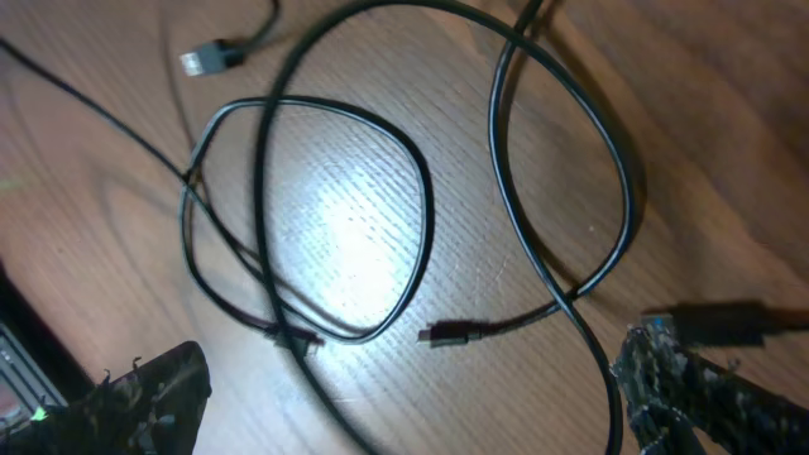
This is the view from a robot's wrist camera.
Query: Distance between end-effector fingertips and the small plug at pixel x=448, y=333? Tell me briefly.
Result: Around 11.9 cm, I'd say.
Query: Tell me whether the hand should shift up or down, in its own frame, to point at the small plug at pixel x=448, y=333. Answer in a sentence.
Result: Move the gripper down.
